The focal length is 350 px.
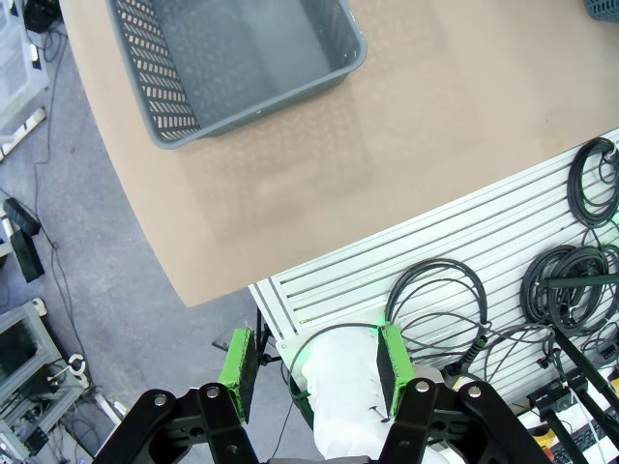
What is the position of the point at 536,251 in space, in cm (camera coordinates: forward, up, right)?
(59.0, -3.6, 45.4)

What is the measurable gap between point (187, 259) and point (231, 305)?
3.455 feet

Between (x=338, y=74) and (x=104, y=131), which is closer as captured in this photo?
(x=338, y=74)

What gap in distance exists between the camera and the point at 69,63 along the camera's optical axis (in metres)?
1.221

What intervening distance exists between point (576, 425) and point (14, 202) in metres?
2.496

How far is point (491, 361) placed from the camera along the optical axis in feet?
2.125

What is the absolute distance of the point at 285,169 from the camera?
439mm

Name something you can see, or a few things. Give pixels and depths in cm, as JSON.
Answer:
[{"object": "basket", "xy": [232, 59], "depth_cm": 40.1}]

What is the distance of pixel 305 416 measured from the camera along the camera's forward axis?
638mm

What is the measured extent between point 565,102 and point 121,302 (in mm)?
1781

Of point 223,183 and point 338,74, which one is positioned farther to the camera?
point 223,183

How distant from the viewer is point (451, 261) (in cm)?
59.4

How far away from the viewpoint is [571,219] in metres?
0.568

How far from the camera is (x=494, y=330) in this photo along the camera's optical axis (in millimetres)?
636

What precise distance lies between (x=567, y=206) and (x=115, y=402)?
2.262 m

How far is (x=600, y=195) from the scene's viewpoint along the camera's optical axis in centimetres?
54.4

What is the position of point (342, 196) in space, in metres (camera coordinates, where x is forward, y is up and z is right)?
(0.444, 0.047, 0.045)
